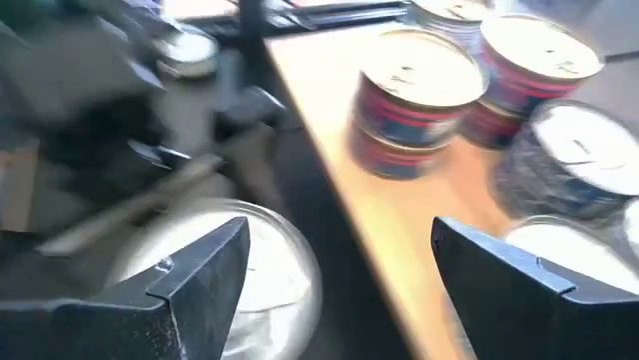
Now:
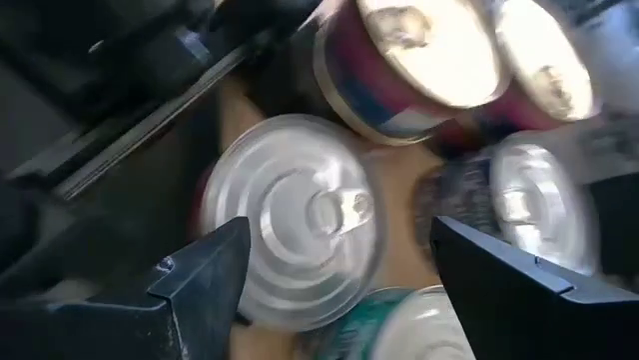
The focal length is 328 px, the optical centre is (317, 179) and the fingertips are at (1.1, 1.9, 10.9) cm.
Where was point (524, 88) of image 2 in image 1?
[526, 72]
